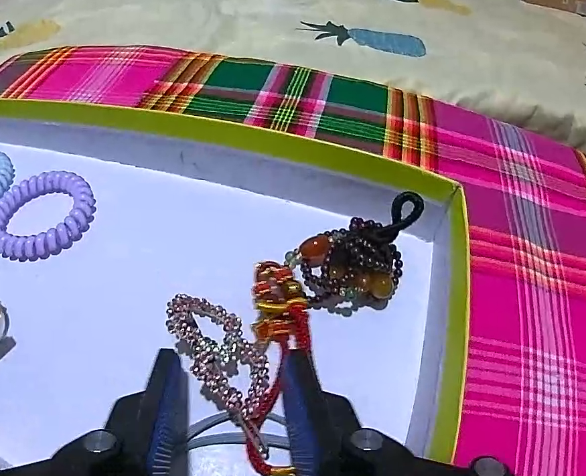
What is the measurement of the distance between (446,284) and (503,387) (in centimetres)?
4.6

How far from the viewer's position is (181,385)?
12.2cm

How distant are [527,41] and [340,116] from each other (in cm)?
64.5

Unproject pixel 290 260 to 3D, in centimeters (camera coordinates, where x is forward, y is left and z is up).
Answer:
(15.3, 0.1, -0.8)

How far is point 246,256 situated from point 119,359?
0.062 meters

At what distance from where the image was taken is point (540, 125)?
1.446 feet

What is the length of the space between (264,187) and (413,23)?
0.531m

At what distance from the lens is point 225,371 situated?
4.96 inches

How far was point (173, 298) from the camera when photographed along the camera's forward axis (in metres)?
0.142

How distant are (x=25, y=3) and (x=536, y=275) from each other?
0.927 m

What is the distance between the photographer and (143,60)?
0.853 ft

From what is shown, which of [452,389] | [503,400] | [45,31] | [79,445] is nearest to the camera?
[79,445]

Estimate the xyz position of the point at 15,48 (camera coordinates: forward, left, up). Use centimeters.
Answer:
(45.0, 38.6, 28.5)

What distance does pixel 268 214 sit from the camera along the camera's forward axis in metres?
0.173

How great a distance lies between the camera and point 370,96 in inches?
9.57

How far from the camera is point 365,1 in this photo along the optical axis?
614mm

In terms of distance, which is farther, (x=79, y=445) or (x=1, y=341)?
(x=1, y=341)

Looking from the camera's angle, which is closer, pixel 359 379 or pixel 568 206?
pixel 359 379

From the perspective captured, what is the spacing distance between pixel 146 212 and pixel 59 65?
7.53 inches

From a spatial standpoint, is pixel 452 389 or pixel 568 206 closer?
pixel 452 389

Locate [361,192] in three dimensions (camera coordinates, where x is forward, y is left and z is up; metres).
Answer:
(0.166, -0.028, 0.019)

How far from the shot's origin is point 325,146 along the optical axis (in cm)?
15.9

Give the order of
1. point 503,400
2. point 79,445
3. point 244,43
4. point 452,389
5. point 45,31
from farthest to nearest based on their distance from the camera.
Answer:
point 45,31 > point 244,43 > point 503,400 > point 452,389 > point 79,445
